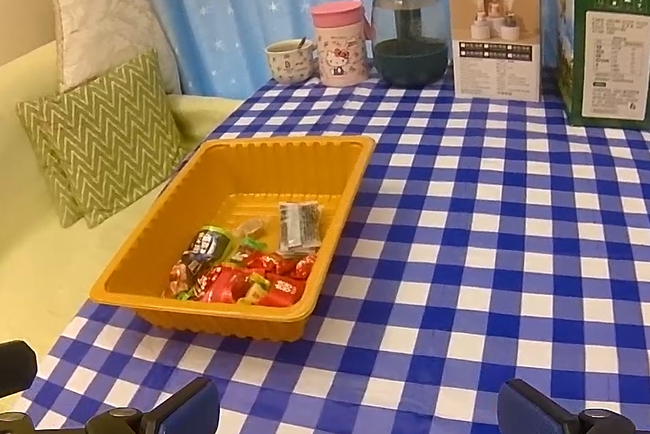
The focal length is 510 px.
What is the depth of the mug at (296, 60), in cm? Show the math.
True size ≈ 8.3 cm
Edges: (268, 63), (314, 59)
Size in the image = sqrt((314 - 268)^2 + (63 - 59)^2) = 46 px
Depth = focal length * true size / size in the image = 510 * 8.3 / 46 = 92.0 cm
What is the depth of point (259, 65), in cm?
140.0
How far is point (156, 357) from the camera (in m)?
0.441
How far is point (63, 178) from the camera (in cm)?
124.5
